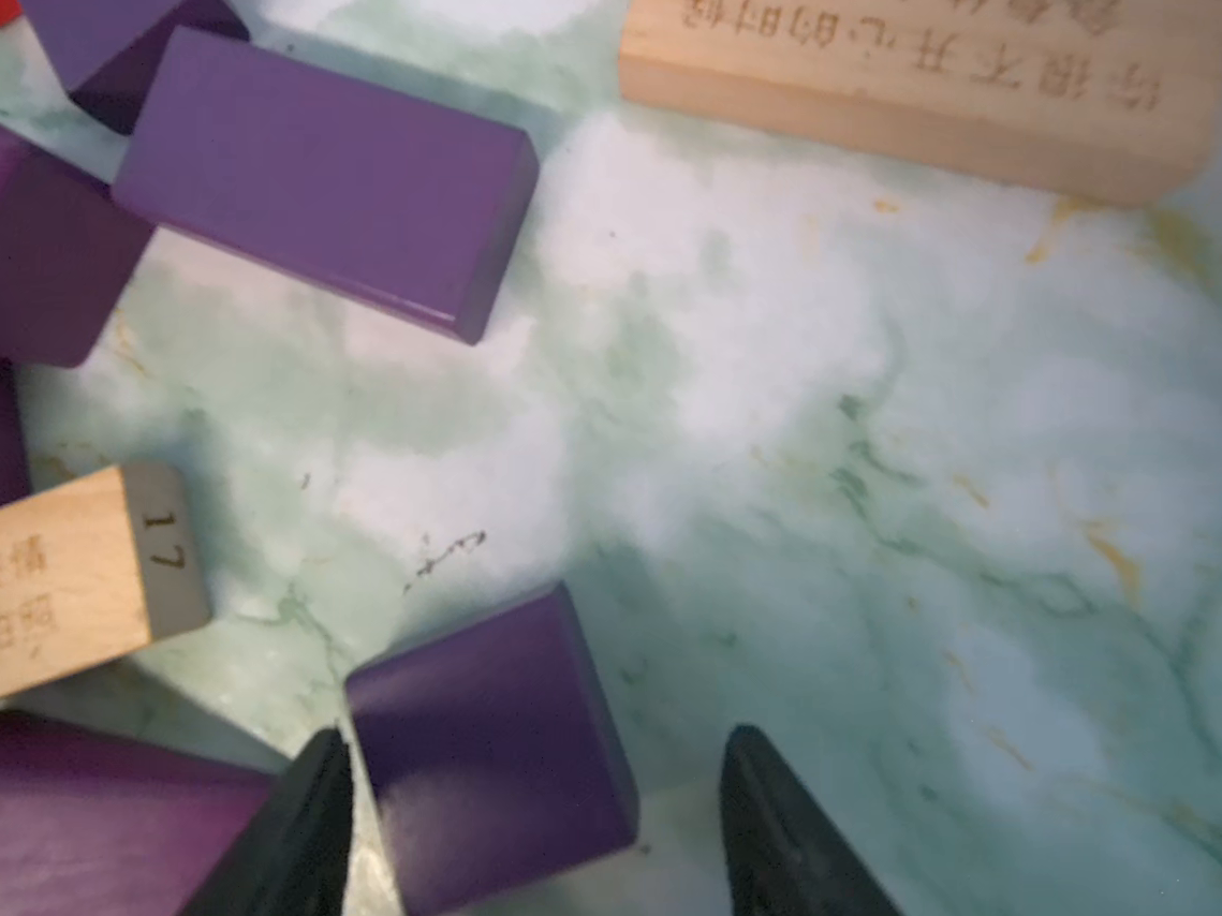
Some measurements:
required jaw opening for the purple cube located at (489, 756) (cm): 3.3
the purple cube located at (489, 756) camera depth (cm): 9.4
